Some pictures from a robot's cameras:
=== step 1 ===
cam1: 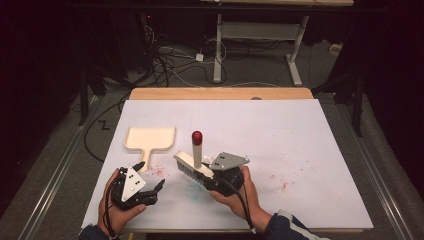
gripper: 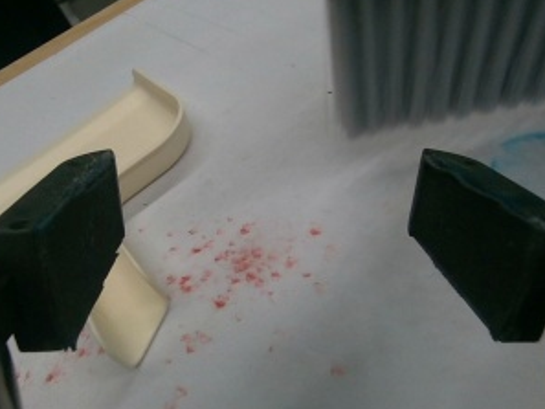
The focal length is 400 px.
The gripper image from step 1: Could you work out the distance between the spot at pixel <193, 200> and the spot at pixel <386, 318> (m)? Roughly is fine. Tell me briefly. 0.11 m
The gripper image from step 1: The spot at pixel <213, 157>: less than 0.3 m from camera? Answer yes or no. Yes.
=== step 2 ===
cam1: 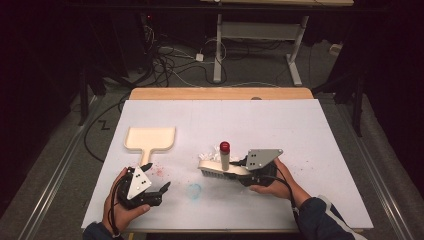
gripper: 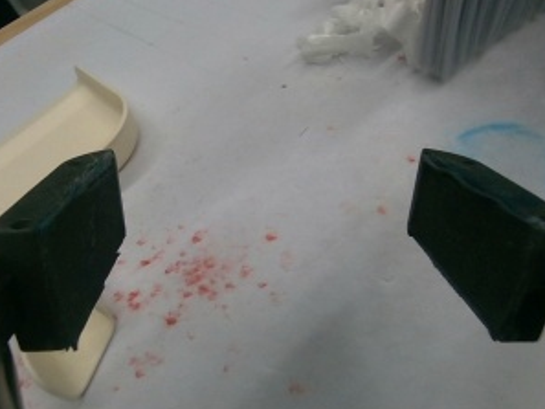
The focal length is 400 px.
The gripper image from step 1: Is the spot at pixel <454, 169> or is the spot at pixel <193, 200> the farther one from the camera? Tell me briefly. That would be the spot at pixel <193, 200>.
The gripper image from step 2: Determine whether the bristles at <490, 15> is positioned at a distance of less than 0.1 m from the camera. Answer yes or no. No.
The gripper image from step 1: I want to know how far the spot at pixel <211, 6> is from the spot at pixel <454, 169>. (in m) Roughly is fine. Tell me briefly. I'd say 0.33 m.
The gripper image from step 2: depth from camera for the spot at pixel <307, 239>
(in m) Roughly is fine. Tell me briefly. It's about 0.16 m away.
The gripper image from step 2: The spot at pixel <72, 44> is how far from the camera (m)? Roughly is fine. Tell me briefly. Looks like 0.30 m.
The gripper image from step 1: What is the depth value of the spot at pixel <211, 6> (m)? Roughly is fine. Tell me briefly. I'd estimate 0.34 m.
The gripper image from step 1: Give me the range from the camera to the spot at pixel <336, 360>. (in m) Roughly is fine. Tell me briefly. Roughly 0.14 m.
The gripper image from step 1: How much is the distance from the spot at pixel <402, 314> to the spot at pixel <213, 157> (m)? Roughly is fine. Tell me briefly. roughly 0.13 m
